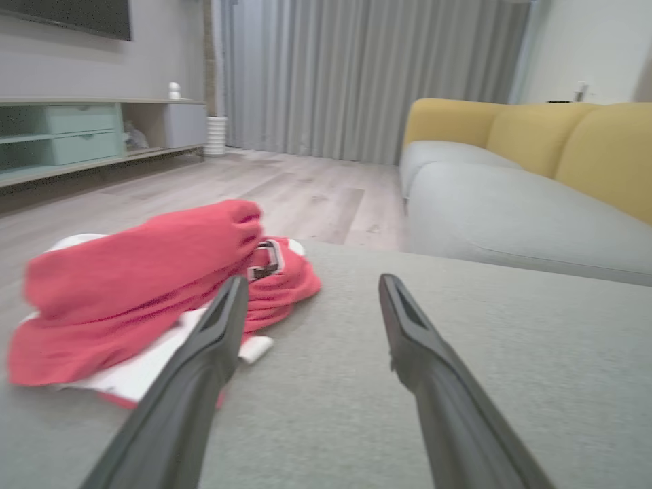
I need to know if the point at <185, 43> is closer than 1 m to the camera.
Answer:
nope
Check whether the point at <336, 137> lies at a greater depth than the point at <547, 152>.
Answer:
yep
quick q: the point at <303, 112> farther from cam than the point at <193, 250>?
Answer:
yep
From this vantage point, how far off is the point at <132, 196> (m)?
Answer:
From the lens, the point at <132, 196> is about 1.82 m away.
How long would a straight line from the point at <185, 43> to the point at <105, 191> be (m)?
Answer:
The distance from the point at <185, 43> to the point at <105, 191> is 1.84 m.
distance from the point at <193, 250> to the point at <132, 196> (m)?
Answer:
The real-world distance between the point at <193, 250> and the point at <132, 196> is approximately 1.89 m.
